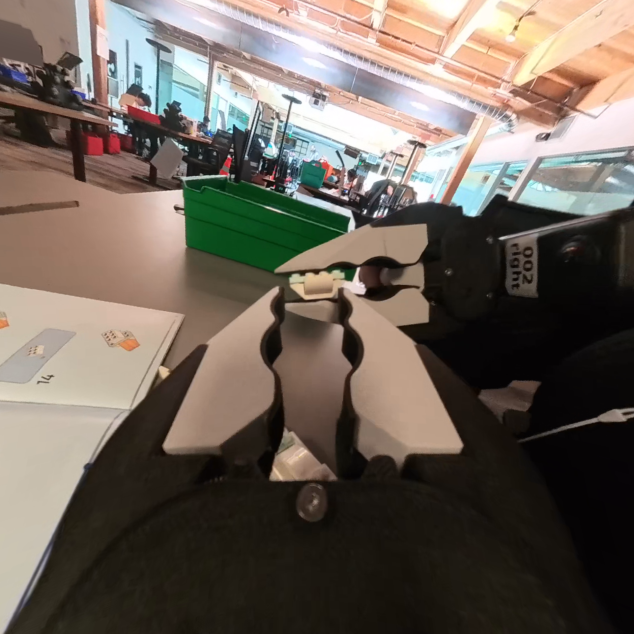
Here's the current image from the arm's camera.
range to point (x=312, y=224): 0.41 metres
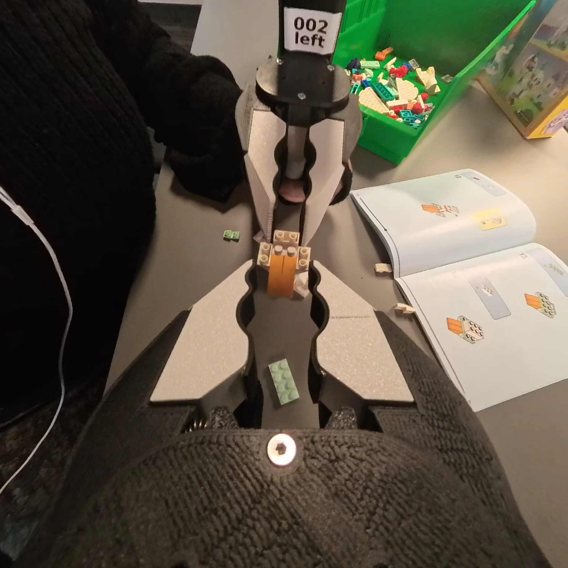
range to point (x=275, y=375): 0.20 metres
